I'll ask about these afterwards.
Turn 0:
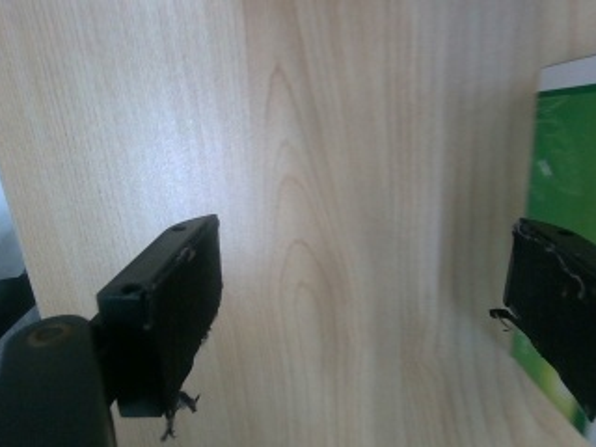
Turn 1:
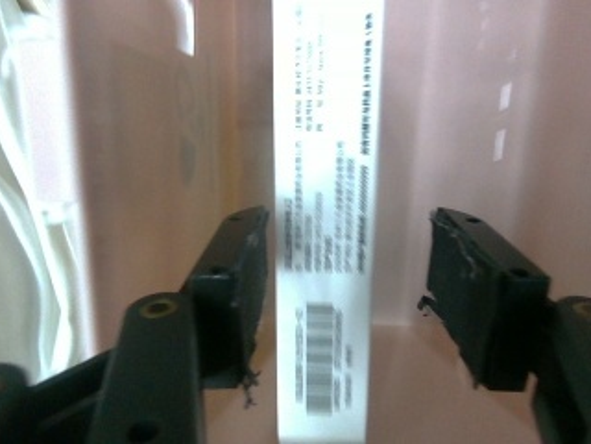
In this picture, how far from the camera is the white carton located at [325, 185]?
101 millimeters
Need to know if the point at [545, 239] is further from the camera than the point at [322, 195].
yep
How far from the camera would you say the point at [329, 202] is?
102 millimeters
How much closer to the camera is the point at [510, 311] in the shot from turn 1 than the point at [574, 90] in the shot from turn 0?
76 millimeters
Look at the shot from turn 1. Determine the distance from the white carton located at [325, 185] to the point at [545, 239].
165 millimeters
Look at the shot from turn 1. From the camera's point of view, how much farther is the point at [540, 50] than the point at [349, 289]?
79 millimeters
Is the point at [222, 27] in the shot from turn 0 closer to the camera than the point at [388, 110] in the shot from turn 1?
yep
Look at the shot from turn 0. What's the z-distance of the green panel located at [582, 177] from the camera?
145 millimeters
